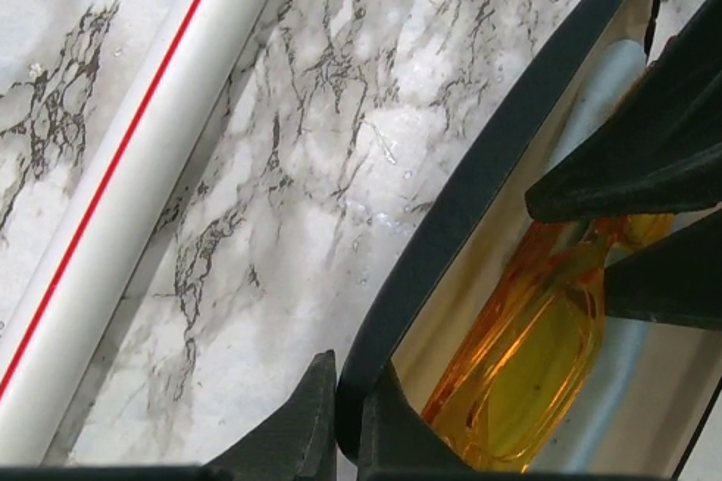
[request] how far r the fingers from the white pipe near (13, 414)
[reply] 101 mm
